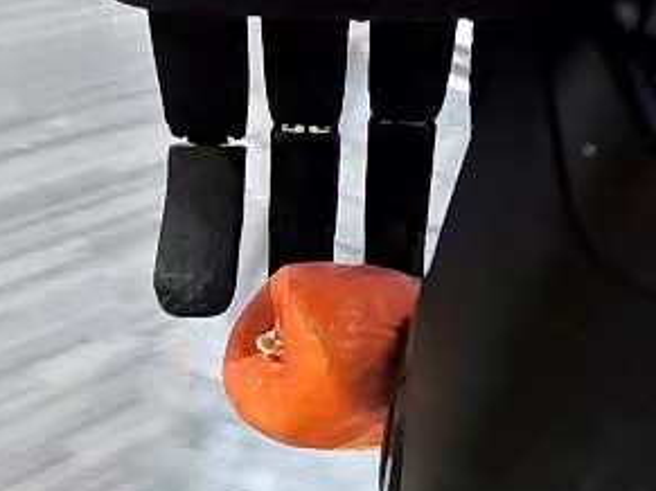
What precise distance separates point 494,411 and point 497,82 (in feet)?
0.098

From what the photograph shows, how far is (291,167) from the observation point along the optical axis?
14.9cm

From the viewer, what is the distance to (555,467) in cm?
6.7

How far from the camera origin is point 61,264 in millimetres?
924

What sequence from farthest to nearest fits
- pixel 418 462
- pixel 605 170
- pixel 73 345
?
pixel 73 345 → pixel 418 462 → pixel 605 170

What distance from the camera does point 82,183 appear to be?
102.3 cm

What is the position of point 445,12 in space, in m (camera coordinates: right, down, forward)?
(0.012, -0.025, 0.070)

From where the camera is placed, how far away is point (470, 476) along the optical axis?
70 mm

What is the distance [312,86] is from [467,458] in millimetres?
90

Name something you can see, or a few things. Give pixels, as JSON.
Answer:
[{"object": "orange carrot", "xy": [314, 350]}]

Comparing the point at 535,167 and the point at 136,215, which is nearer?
the point at 535,167

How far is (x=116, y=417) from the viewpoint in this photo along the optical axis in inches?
31.08

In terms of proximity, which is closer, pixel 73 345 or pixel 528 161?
pixel 528 161

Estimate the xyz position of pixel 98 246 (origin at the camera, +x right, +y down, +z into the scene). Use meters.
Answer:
(-0.309, -0.001, 0.949)

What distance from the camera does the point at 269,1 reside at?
3.08 inches

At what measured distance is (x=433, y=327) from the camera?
0.229 feet

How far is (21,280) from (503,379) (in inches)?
36.76

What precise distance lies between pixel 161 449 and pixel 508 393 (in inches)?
29.96
